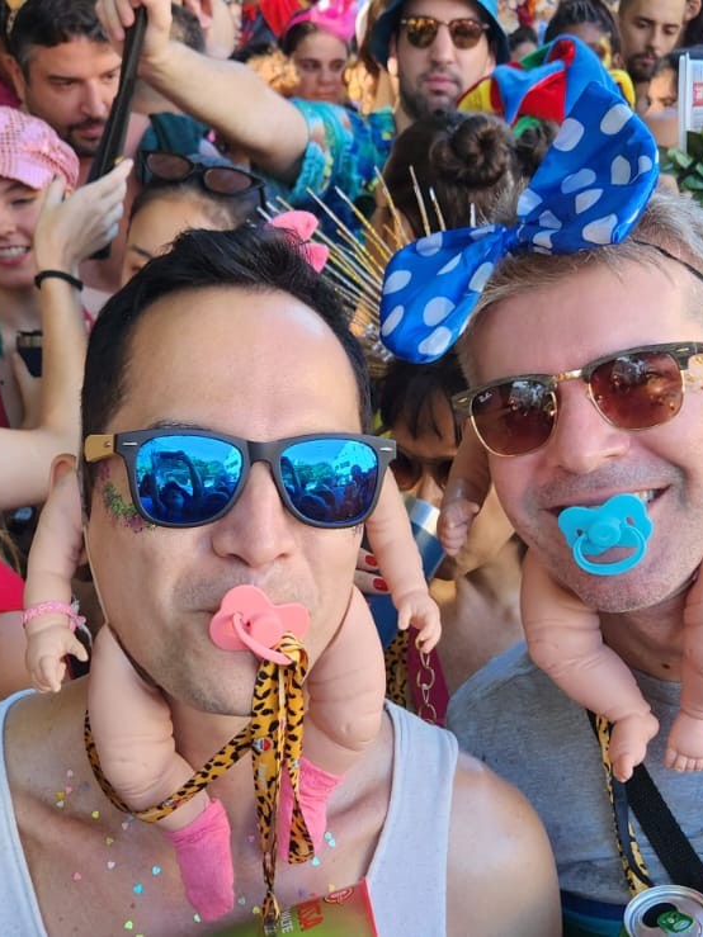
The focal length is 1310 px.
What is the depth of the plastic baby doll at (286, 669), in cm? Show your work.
Edge pixels: (65, 471), (274, 927)
Physical span ≈ 22.4 cm
Span in pixels = √((274 - 65)² + (927 - 471)²) = 502 px
Distance from the camera = focal length × physical span / span in pixels = 1310 × 22.4 / 502 = 58.5 cm
